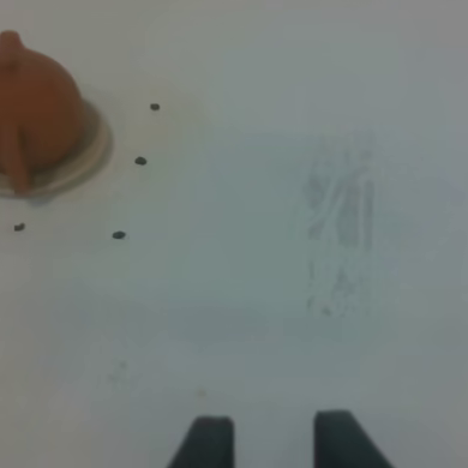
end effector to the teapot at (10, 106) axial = 36.1cm.
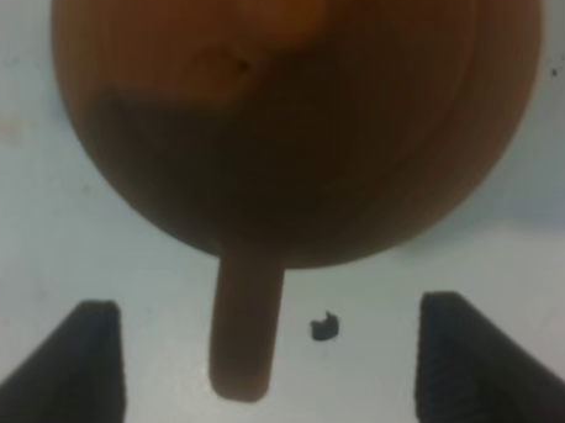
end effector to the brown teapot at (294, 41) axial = 0.7cm.
